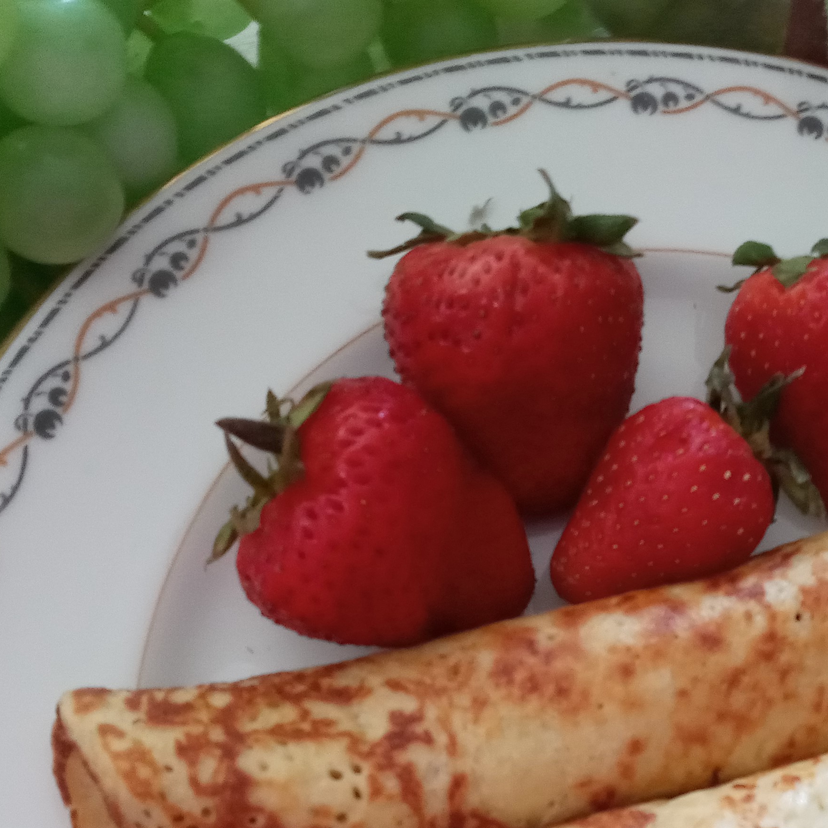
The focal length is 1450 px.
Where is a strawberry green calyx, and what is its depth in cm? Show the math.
Pixel: (532, 228)
Edges: (367, 251), (635, 222)
Span in the image = sqrt((635 - 367)**2 + (251 - 222)**2) = 270 px
Physical span ~ 4.1 cm
Depth = focal length * physical span / span in the image = 1450 * 4.1 / 270 = 22.0 cm
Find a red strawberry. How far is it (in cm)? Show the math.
Pixel: (521, 341)
Edges: (491, 232), (568, 506)
Span in the image = sqrt((568 - 491)**2 + (506 - 232)**2) = 285 px
Physical span ~ 4.4 cm
Depth = focal length * physical span / span in the image = 1450 * 4.4 / 285 = 22.4 cm
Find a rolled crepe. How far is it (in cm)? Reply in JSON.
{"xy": [632, 683], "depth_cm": 22.5}
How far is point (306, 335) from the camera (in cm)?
25.3
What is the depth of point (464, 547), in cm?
22.8
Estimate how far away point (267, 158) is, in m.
0.255
